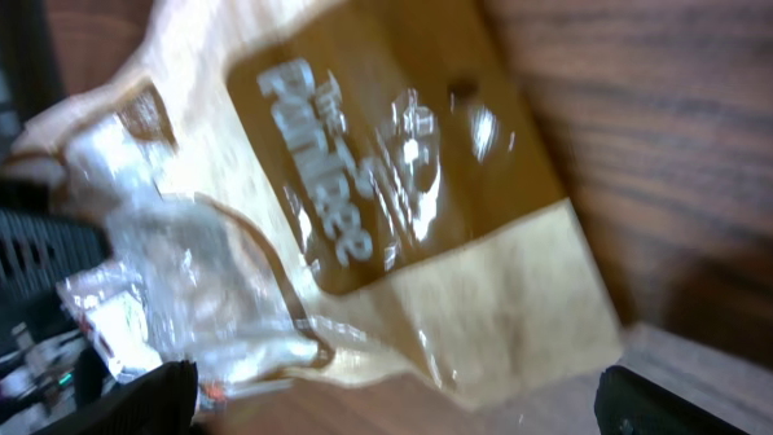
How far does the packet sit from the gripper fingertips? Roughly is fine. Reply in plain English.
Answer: The gap is 72 millimetres.
